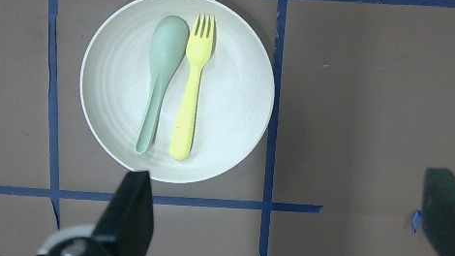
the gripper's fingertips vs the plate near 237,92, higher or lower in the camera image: Lower.
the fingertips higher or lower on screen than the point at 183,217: Higher.
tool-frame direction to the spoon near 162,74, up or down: Down.
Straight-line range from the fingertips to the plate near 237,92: 32.9cm.
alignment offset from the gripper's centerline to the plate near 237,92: 3.6cm to the left, then 5.1cm down.
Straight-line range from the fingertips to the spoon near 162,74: 32.9cm.
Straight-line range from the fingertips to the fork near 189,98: 32.8cm.
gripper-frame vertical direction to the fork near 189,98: Down.
